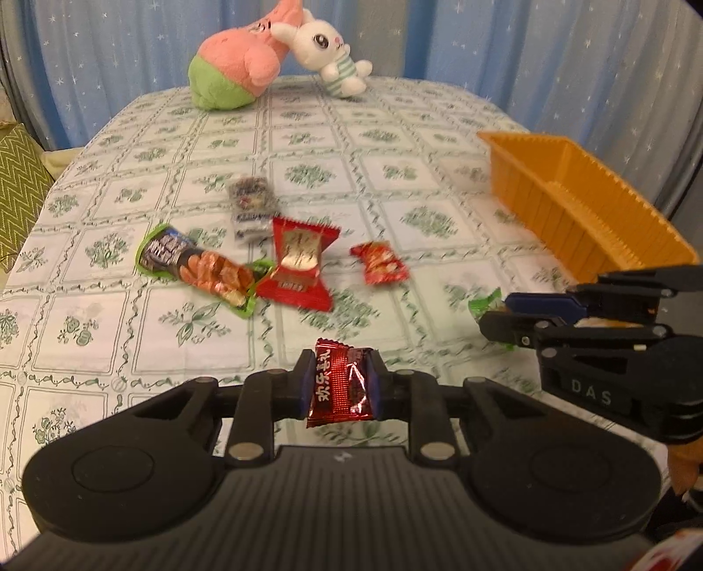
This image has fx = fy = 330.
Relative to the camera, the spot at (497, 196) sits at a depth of 33.2 cm.
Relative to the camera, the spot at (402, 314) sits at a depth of 22.1 cm.
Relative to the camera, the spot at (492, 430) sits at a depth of 6.5 cm.
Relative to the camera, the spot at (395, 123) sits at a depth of 43.3 cm.
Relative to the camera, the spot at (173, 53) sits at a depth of 64.4 cm.
